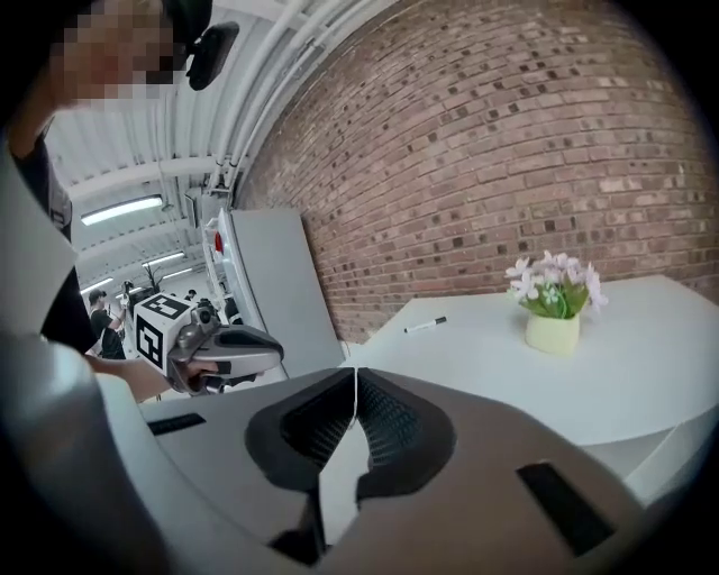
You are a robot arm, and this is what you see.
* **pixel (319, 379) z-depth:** 8.9 cm
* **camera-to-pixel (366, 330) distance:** 116.2 cm
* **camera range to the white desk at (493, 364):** 27.9 cm
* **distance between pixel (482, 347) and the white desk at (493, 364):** 6.4 cm
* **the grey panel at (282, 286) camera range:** 110.0 cm
